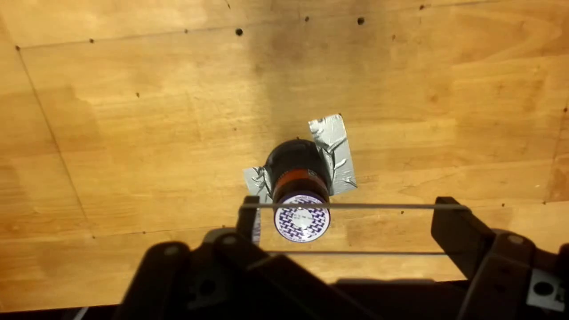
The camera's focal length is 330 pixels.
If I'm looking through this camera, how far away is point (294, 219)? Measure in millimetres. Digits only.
363

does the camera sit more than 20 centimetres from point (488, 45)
Yes

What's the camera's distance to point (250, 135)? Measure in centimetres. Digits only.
48.2

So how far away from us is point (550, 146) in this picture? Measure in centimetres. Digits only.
48.1

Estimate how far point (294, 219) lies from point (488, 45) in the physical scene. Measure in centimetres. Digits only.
34.0

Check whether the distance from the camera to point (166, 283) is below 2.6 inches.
No

